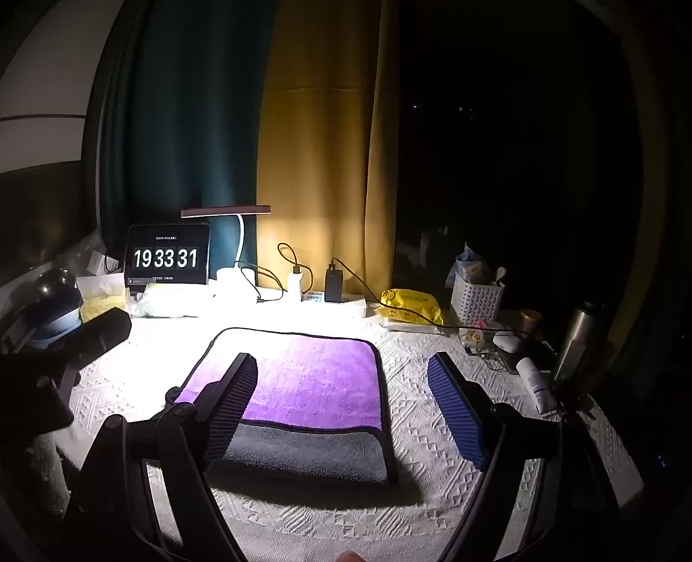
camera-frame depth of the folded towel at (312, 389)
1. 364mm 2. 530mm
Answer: 1
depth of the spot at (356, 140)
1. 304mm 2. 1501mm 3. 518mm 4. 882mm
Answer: 3
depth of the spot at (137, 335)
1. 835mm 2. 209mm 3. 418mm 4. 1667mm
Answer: 3
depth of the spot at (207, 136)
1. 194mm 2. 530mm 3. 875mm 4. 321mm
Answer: 2
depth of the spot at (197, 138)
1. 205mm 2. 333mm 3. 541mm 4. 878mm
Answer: 3
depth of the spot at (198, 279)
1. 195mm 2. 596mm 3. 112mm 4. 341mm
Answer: 2
